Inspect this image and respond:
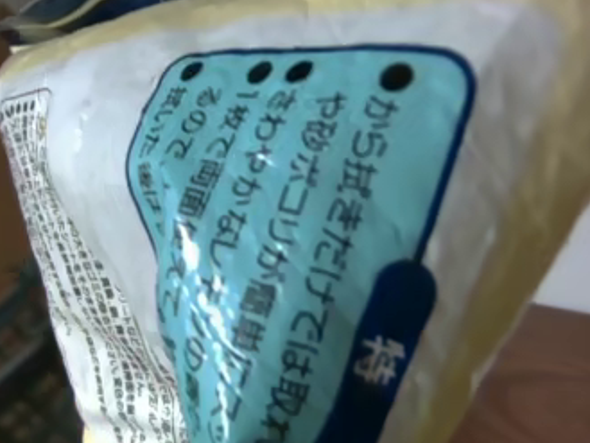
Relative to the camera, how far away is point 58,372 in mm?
501

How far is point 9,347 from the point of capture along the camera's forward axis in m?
0.708

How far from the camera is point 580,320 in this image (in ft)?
1.846

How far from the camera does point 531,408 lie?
1.659ft

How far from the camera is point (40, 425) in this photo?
50.1cm

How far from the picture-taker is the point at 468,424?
528mm

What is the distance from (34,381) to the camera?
490 millimetres

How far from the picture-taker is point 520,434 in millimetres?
490
